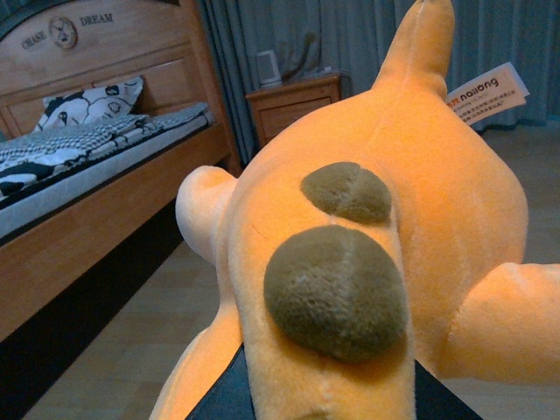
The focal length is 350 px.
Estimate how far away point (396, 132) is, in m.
0.124
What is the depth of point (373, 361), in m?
0.061
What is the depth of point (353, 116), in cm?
12.8
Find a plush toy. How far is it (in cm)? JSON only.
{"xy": [367, 175], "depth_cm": 7.3}
